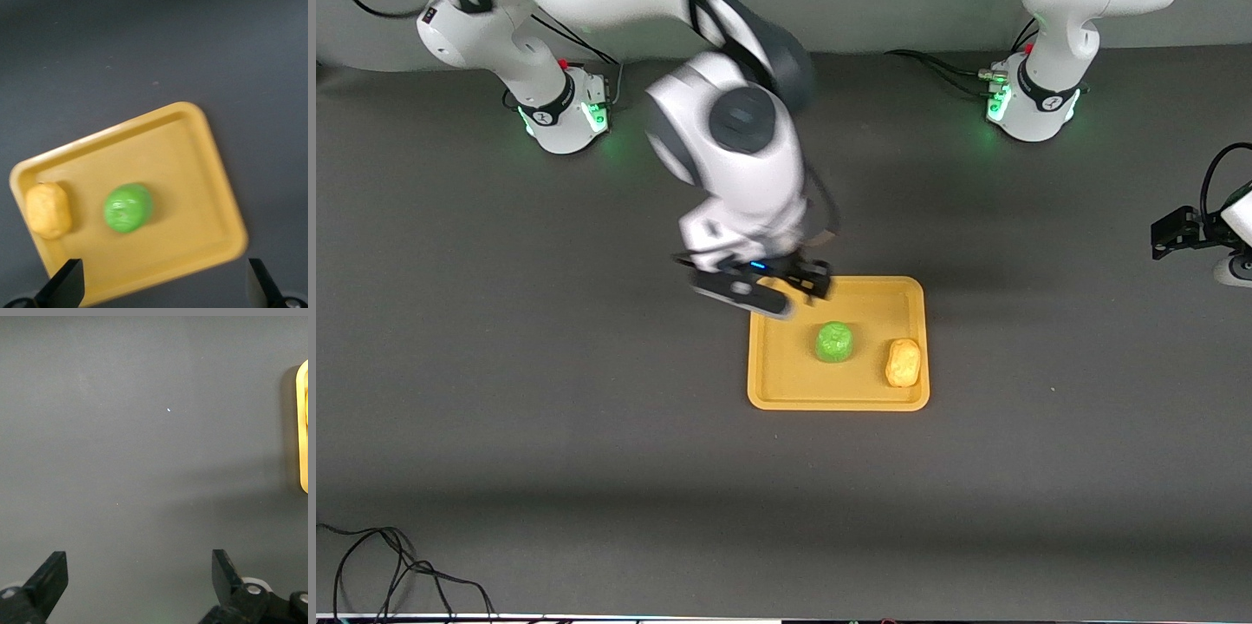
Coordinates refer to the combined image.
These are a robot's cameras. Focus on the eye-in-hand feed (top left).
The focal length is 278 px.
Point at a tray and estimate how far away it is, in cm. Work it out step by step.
Location: (190, 163)
Edge pixels: (100, 131), (156, 285)
Size in the image = sqrt((156 - 100)^2 + (285 - 131)^2) = 164 px
Actual size: about 26.4 cm
Depth = focal length * actual size / size in the image = 278 * 26.4 / 164 = 44.8 cm
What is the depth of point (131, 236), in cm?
46.8
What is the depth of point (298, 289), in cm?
47.1
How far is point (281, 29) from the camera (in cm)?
42.5
